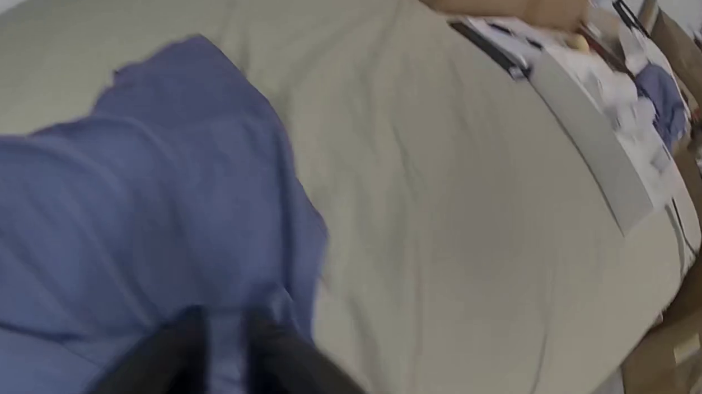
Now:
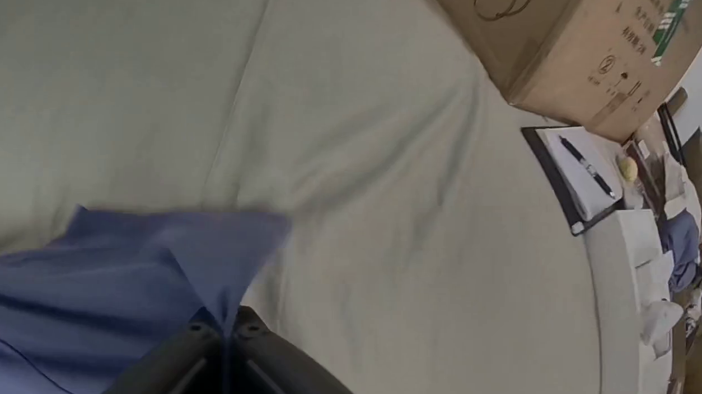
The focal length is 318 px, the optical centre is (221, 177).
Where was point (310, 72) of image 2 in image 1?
[271, 15]
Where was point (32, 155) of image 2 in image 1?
[94, 87]
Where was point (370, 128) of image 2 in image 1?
[315, 33]
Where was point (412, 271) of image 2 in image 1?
[359, 93]
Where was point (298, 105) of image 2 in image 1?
[265, 30]
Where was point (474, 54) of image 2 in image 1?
out of view
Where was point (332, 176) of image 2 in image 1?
[291, 56]
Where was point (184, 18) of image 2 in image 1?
[182, 5]
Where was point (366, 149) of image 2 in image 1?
[313, 42]
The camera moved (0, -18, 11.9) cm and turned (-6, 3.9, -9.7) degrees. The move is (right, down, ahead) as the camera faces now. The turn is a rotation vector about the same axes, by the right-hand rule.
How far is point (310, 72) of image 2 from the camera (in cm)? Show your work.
In image 1: (271, 15)
Lens distortion: too large to triangulate
Depth by eye ≈ 32.2 cm
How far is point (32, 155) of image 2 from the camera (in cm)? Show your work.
In image 1: (94, 87)
Lens distortion: too large to triangulate
Depth by eye ≈ 26.8 cm
